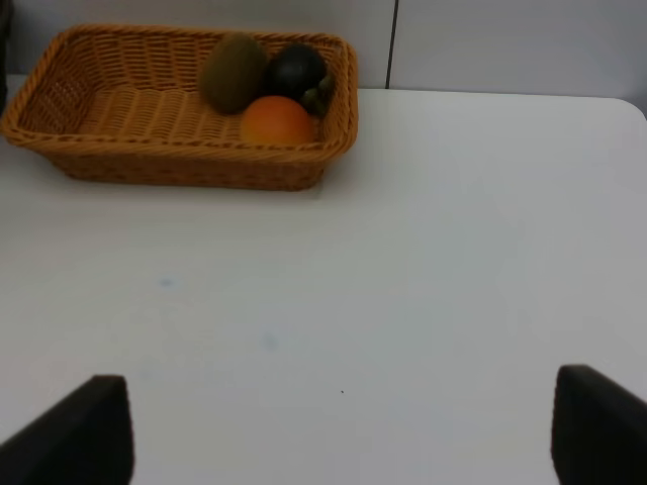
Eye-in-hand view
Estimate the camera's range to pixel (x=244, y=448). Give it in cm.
42.5 cm.
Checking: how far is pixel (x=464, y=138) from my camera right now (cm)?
67.1 cm.
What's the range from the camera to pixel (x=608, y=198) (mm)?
607 mm.
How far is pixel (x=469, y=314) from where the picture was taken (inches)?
19.9 in.
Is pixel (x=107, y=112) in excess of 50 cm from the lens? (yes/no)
Yes.
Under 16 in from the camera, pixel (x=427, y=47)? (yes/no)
No.
